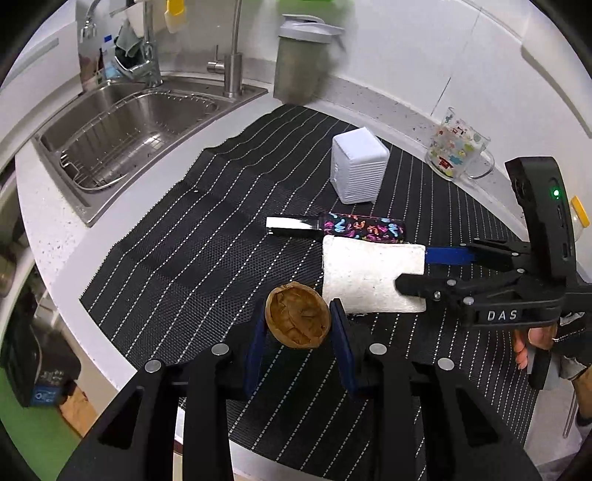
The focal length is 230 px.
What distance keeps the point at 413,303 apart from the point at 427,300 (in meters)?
0.034

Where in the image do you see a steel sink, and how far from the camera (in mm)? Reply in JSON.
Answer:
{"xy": [129, 125], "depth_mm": 384}

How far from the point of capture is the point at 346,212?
0.752 ft

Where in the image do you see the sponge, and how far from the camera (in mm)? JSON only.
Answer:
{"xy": [366, 273], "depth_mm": 176}

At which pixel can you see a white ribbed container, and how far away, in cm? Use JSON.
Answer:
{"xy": [357, 170], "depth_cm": 19.1}

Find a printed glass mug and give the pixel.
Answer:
(457,148)

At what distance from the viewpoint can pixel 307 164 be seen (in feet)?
0.858

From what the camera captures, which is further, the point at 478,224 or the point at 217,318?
the point at 478,224

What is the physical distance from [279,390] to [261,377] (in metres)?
0.017

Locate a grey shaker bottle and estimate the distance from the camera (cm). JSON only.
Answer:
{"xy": [301, 59], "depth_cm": 27.1}

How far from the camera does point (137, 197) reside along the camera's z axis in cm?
20.2

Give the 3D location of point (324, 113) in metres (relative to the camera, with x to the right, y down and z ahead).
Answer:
(0.045, -0.240, 0.346)

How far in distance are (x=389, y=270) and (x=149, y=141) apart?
23.89 inches

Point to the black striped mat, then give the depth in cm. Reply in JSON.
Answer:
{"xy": [185, 259], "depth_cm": 17.9}

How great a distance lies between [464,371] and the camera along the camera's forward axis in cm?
16.3

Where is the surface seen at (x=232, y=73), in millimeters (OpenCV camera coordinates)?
(-121, -322, 309)

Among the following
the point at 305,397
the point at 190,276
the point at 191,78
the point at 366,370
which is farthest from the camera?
the point at 191,78

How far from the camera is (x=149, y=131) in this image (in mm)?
430

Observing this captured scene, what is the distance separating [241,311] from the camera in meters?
0.166

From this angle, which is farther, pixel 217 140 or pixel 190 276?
pixel 217 140

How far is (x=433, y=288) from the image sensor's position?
140 mm

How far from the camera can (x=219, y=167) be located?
0.734 ft

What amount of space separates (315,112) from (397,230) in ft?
0.909
